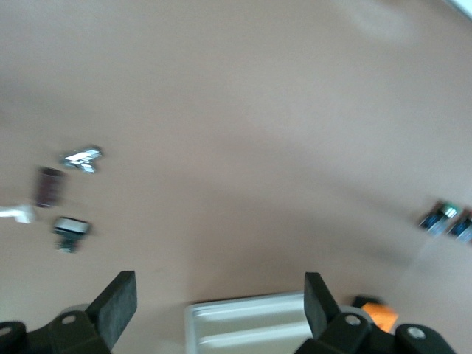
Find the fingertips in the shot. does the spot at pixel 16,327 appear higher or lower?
The spot at pixel 16,327 is lower in the shot.

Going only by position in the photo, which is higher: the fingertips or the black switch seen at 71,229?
The black switch seen at 71,229 is higher in the photo.

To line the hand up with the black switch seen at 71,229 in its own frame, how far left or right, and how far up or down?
Shift 0.274 metres to the left and 0.050 metres down.

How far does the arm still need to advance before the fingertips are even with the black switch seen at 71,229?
0.316 metres forward.

